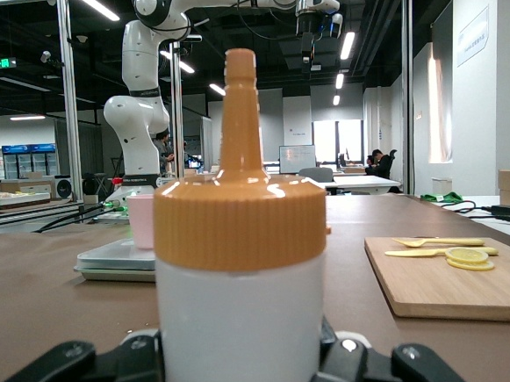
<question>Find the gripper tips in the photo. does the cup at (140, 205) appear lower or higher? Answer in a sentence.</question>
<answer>In the photo, the cup at (140, 205) appears higher than the gripper tips.</answer>
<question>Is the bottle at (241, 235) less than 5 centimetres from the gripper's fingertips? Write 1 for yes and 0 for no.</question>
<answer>0</answer>
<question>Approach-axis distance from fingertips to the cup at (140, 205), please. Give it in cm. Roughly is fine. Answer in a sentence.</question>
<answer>The gripper's remaining advance to be level with the cup at (140, 205) is 37 centimetres.</answer>
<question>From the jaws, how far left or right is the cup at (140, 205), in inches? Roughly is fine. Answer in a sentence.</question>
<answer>The horizontal offset in the image from the tool tip to the cup at (140, 205) is 8 inches to the left.</answer>
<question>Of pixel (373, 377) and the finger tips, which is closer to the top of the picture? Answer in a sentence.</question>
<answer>The finger tips are nearer the top of the picture than pixel (373, 377).</answer>
